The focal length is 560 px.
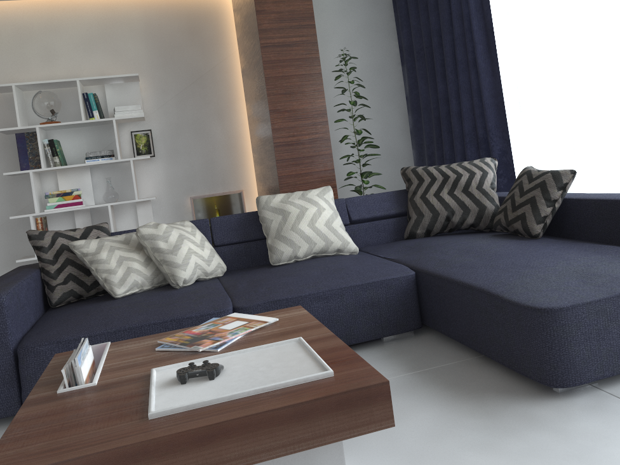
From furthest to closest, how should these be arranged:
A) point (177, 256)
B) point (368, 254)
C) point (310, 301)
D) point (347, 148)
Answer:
point (347, 148) → point (368, 254) → point (177, 256) → point (310, 301)

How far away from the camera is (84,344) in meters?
1.62

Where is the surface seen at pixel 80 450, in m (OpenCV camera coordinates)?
(-0.43, 0.41, 1.11)

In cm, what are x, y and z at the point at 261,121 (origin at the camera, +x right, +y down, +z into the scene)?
(-40, -91, 455)

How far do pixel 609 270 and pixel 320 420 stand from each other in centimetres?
135

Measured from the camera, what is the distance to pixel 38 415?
1.32 meters

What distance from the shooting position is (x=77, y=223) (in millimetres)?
4971

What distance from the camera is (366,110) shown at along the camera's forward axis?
18.0 feet

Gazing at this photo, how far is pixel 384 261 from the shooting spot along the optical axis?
282 cm

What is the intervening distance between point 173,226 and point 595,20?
268 centimetres

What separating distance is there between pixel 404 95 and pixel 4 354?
440 centimetres

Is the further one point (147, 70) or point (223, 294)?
point (147, 70)

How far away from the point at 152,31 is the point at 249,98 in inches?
44.6

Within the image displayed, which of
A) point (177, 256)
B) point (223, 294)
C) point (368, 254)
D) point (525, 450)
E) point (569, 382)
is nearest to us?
point (525, 450)

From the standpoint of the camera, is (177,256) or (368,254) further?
(368,254)

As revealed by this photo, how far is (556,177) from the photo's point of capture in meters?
2.74

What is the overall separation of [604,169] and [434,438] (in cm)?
237

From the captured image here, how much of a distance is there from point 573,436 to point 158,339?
1235 millimetres

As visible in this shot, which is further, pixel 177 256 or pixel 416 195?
pixel 416 195

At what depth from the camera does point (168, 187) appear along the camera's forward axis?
5.18 meters

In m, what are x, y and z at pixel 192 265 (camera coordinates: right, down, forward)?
(-0.58, 0.16, 2.83)

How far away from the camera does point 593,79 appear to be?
330 cm

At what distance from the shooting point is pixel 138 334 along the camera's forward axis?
7.35ft
